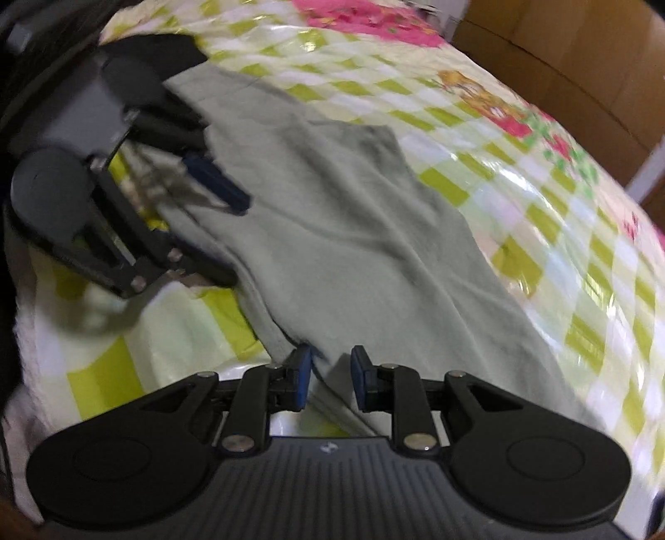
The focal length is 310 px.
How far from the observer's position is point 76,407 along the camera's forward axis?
0.117m

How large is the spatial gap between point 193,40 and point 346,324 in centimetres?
56.2

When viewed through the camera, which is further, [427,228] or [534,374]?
[427,228]

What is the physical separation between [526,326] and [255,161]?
0.264 meters

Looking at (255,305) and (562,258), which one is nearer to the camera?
(255,305)

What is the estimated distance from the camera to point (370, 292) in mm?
199

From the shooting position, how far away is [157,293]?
16.4 cm

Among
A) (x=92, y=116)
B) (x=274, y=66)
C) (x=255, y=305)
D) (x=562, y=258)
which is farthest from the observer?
(x=274, y=66)

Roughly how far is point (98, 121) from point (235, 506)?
17.0cm

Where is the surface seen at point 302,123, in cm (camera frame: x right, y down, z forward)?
(-2.5, -15.2, 27.7)

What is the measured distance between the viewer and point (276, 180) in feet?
0.797

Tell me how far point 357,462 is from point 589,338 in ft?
1.060

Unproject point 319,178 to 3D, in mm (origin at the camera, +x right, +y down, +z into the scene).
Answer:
(-7, -83, 247)

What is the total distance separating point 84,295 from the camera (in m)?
0.156

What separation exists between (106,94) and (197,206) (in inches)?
4.42

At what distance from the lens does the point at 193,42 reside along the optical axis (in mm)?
393

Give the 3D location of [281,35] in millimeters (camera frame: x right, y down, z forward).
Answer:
(-97, -510, 495)

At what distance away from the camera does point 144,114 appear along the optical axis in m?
0.135

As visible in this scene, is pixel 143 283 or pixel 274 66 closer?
pixel 143 283

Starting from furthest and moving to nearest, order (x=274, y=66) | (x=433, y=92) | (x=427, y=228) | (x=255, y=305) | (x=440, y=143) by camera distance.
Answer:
(x=433, y=92), (x=274, y=66), (x=440, y=143), (x=427, y=228), (x=255, y=305)

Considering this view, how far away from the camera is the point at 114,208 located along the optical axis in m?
0.117

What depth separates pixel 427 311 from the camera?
0.196m

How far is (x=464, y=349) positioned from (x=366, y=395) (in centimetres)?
10.9
